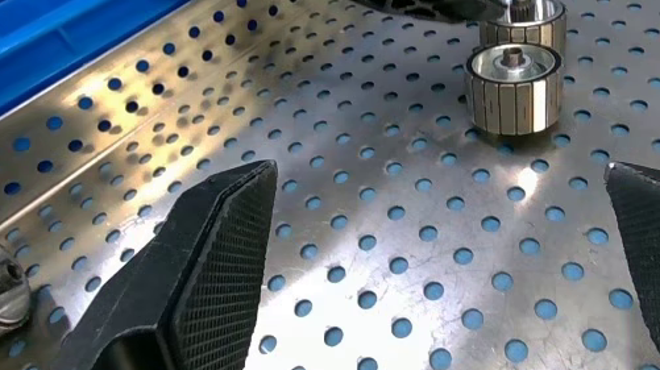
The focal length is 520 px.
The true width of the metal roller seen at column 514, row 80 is 3 centimeters.
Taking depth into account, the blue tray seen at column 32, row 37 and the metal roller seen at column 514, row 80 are 20 centimeters apart.
